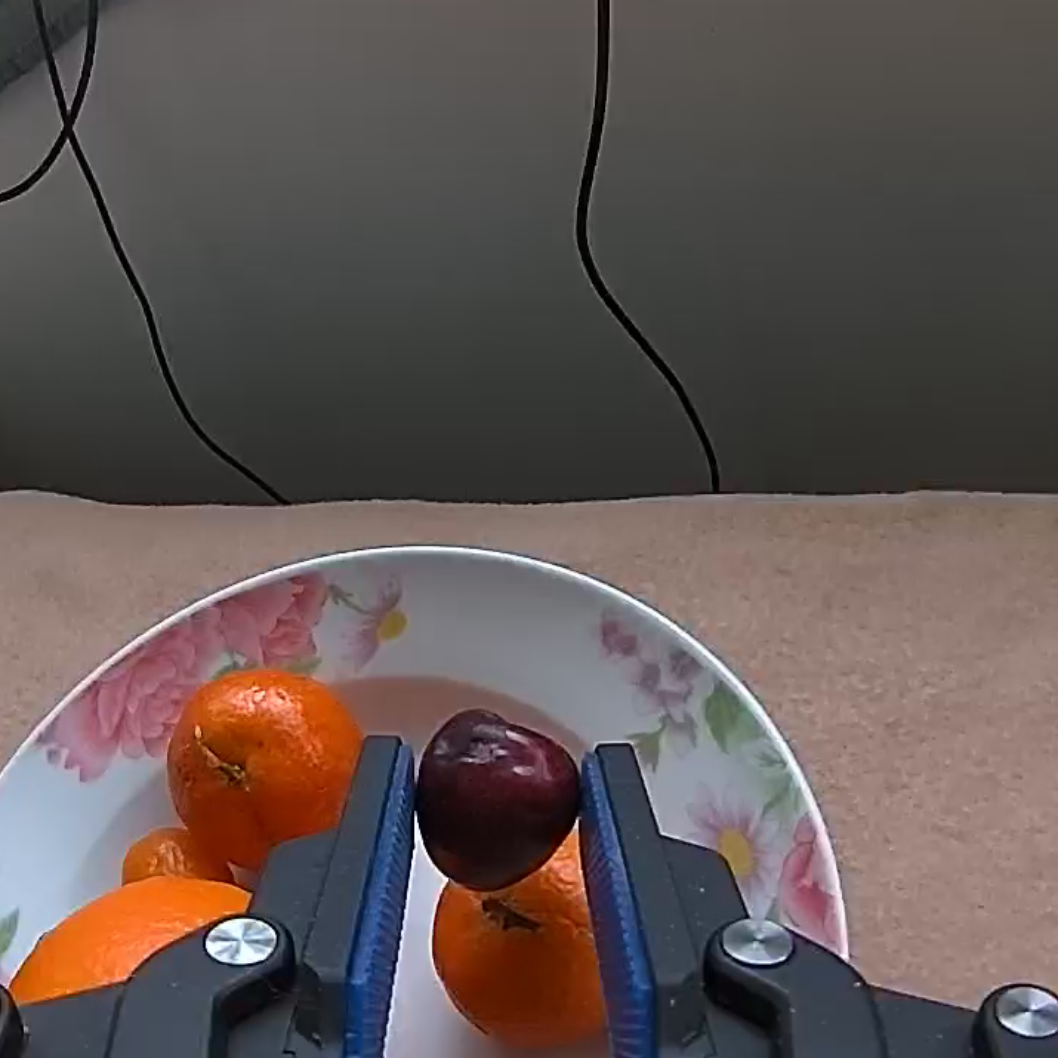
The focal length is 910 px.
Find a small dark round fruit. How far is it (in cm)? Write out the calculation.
Pixel: (493, 782)
Opposite edges: (418, 773), (563, 835)
Span in the image = √((563 - 418)² + (835 - 773)²) = 158 px
Real span ≈ 2.1 cm
Distance = focal length · real span / span in the image = 910 · 2.1 / 158 = 12.1 cm
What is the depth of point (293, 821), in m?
0.16
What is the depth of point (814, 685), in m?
0.18
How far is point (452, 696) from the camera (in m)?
0.19
